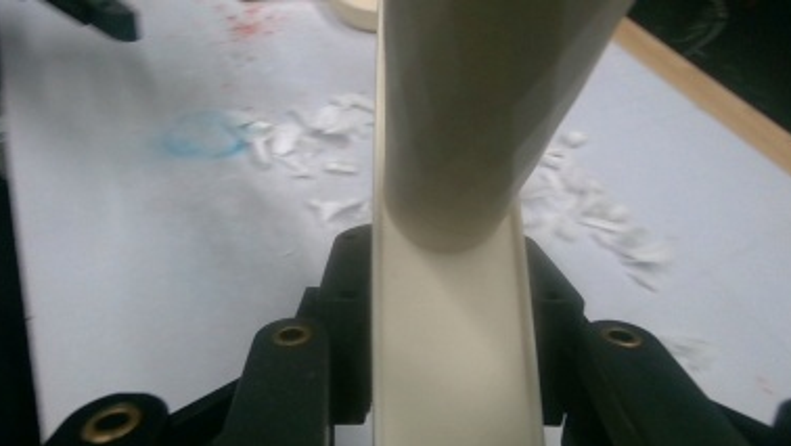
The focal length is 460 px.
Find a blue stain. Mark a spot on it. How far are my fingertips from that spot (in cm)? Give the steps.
Where the fingertips would meet: at (430, 277), depth ~ 11.2 cm
Blue stain: at (201, 137), depth ~ 28.6 cm
Ahead = object depth - fingertip depth = 28.6 - 11.2 = 17.4 cm
Right of the fingertips ~ -13.1 cm
Down from the fingertips ~ -7.8 cm
Total distance = sqrt(ahead**2 + right**2 + down**2) = sqrt(17.4**2 + (-13.1)**2 + (-7.8)**2) = 23.1 cm
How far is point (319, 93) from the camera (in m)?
0.329
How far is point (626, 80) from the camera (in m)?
0.401
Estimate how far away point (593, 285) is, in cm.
25.9
